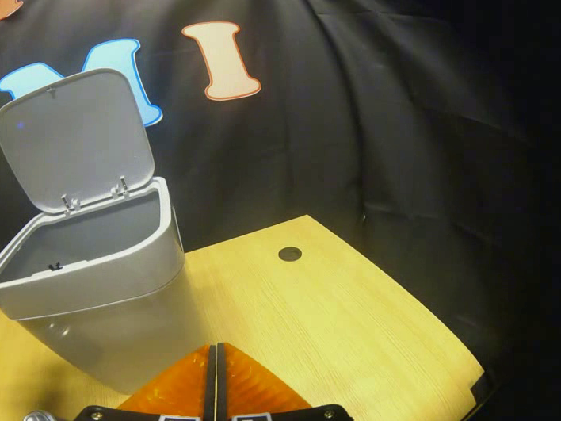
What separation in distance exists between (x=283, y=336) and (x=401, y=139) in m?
0.680

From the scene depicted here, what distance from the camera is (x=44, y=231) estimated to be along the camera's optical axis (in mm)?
232

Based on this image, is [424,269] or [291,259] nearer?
[291,259]

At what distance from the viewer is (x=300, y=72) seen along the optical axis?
25.87 inches

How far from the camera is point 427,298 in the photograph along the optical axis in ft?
2.545

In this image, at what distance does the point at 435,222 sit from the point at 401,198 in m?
0.146

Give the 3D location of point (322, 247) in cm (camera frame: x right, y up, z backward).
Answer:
(10.5, -10.1, -61.6)

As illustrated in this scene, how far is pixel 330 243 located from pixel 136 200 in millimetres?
478

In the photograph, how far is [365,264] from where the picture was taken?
548 mm

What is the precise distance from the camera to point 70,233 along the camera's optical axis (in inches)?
10.53

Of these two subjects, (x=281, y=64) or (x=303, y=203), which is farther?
(x=303, y=203)

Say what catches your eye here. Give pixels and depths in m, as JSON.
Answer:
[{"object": "pale wood counter", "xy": [349, 335], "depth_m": 0.366}]

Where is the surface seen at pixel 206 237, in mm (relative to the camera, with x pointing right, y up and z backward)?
(-208, -86, -690)

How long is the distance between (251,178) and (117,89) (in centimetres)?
49.8

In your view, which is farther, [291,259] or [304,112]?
[304,112]

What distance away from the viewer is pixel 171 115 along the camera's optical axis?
0.531 m

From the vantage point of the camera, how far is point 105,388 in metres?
0.226

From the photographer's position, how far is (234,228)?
0.731 metres
